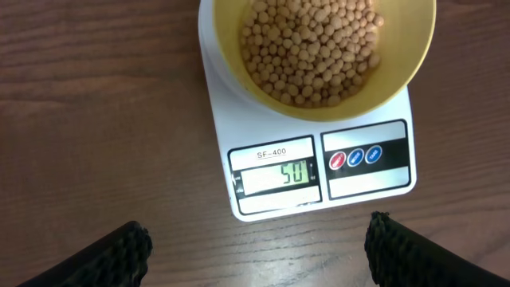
Question: the display, width
Give it in mm.
Answer: approx. 17 mm

Question: Please tell me how long the display is. Give it in mm.
Answer: approx. 51 mm

Question: Could you tell me how far apart the pale-yellow bowl at 406,31 and the display at 280,175 really are, in mm?
Answer: approx. 126 mm

